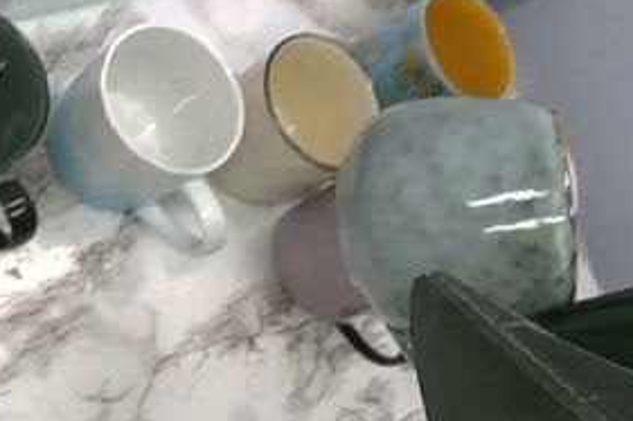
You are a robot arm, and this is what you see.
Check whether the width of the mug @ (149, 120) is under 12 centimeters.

yes

